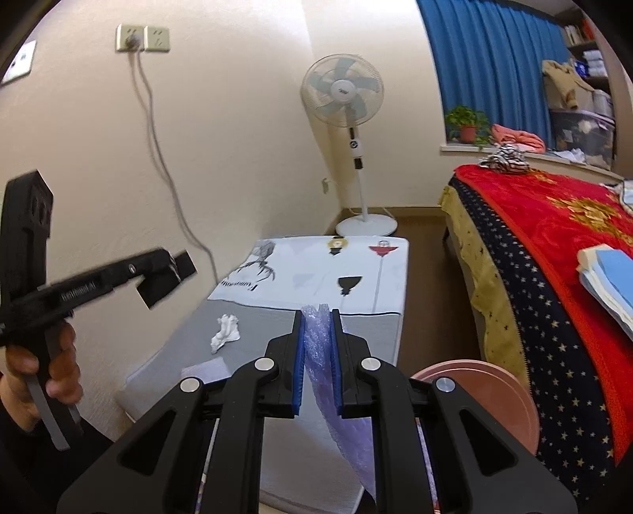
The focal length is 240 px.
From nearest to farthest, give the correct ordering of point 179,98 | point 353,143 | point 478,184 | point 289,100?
point 179,98 → point 478,184 → point 289,100 → point 353,143

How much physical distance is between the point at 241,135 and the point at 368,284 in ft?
1.980

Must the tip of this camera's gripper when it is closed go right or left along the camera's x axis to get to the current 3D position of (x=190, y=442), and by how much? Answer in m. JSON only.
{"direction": "left", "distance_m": 0.036}

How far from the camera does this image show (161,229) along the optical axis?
45.5cm

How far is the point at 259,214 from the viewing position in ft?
2.688

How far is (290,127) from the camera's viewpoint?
99.9cm

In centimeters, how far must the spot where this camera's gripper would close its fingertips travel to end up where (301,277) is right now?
46.6

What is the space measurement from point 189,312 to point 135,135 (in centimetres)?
43.7

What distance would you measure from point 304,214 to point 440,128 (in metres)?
1.048

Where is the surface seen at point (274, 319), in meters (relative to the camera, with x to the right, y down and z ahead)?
(-0.085, 0.121, 0.476)

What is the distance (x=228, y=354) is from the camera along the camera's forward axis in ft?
1.334

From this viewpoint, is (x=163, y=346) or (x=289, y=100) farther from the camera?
(x=289, y=100)

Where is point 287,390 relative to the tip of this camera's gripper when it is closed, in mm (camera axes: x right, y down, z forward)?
(-11, 6, -59)

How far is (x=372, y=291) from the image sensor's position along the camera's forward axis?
1.607 ft

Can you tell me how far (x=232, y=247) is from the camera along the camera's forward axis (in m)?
0.687

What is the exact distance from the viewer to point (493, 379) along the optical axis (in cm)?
27.3

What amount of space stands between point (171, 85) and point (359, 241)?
0.668 m

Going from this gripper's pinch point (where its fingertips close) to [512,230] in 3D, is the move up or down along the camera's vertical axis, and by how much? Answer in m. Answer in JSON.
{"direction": "up", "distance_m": 0.098}

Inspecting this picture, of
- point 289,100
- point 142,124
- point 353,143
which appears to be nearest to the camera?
point 142,124

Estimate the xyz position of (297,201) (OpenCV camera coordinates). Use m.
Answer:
(-0.088, -0.270, 1.096)

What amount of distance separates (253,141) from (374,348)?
747mm

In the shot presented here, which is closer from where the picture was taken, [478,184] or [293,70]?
[478,184]

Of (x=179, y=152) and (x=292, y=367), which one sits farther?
(x=179, y=152)

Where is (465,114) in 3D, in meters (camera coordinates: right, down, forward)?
(1.065, -1.039, 1.266)

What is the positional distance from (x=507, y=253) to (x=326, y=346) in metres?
0.466

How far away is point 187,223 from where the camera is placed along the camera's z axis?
527 mm

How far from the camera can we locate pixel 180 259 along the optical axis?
0.184 metres
